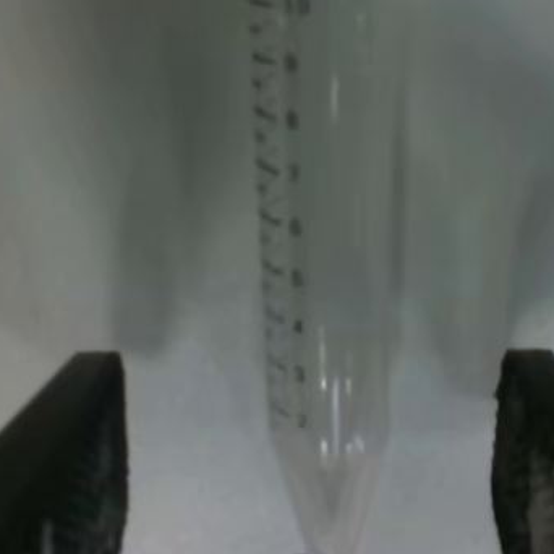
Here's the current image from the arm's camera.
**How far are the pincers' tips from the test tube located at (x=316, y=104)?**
About 39 mm

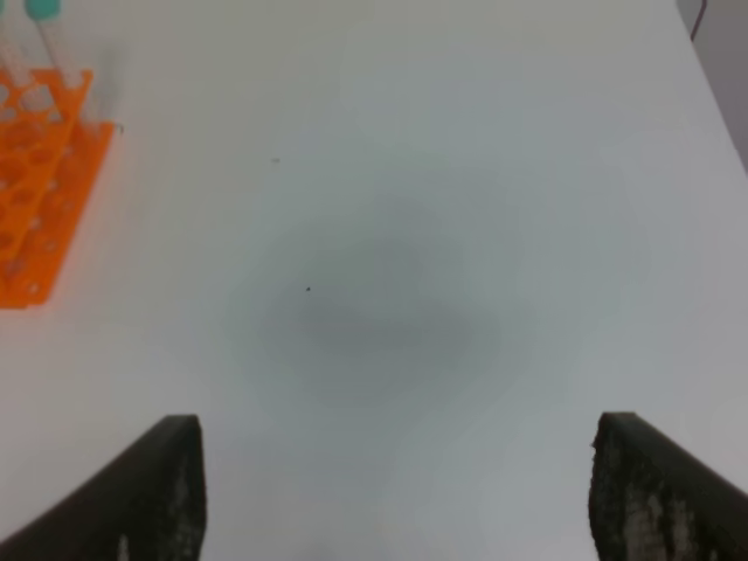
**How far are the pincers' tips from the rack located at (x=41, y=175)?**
About 407 mm

